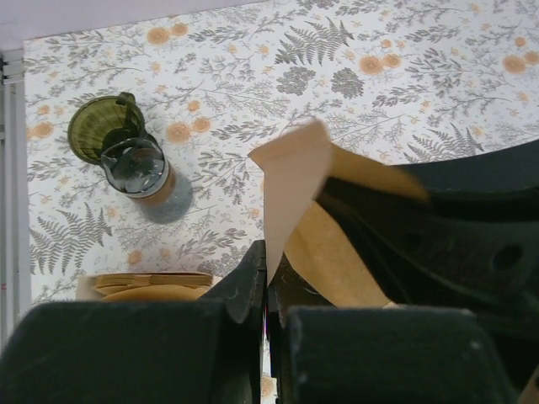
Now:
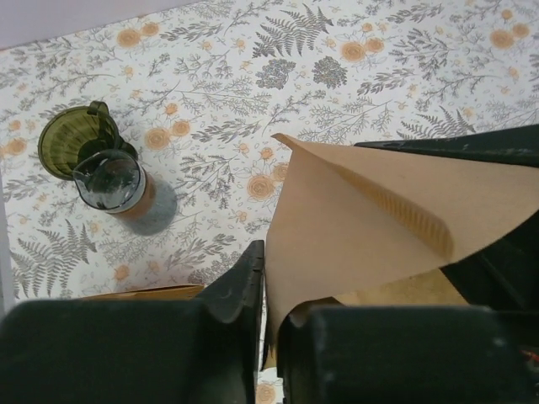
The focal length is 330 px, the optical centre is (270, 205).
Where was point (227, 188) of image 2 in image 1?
[242, 185]
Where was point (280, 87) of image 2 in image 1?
[299, 93]
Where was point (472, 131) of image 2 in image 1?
[480, 150]
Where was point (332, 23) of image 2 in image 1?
[352, 37]
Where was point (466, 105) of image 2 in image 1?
[476, 124]
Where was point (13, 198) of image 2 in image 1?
[36, 178]
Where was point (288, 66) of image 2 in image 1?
[308, 74]
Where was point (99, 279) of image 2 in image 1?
[113, 262]
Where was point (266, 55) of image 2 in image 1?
[288, 62]
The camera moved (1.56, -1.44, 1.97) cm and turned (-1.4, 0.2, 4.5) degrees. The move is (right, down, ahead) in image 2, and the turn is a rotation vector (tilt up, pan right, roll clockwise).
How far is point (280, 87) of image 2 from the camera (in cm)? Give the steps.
Same point in image 1: (299, 93)
Lens distortion: small
With the camera's turn undone = (299, 93) rotated by (1.4, -0.2, -4.5) degrees = (289, 82)
Parallax in x = 289 - 280 = 9 px, too small to triangulate
Estimated depth ~ 54.1 cm
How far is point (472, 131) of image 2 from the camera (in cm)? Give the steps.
Same point in image 1: (480, 150)
Lens distortion: small
With the camera's turn undone = (480, 150) rotated by (1.4, -0.2, -4.5) degrees = (474, 125)
Parallax in y = 125 - 131 = -6 px, too small to triangulate
Estimated depth ~ 52.1 cm
